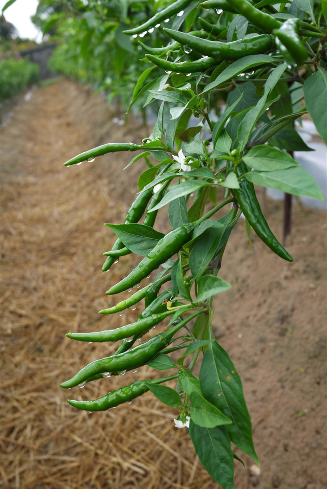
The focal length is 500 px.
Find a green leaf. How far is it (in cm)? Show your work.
Location: (227, 395)
Endpoints: (208, 346), (256, 462)
Size in pixels = √((256 - 208)² + (462 - 346)²) = 126 px
Actual size ≈ 9.3 cm
Distance from the camera = focal length × actual size / size in pixels = 500 × 9.3 / 126 = 36.9 cm
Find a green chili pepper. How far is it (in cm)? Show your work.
Location: (128, 357)
Endpoints: (61, 386), (202, 311)
Size in pixels = √((202 - 61)² + (386 - 311)²) = 160 px
Actual size ≈ 12.6 cm
Distance from the camera = focal length × actual size / size in pixels = 500 × 12.6 / 160 = 39.4 cm
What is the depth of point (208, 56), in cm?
39.1
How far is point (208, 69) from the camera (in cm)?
40.6
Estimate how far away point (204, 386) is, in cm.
37.0
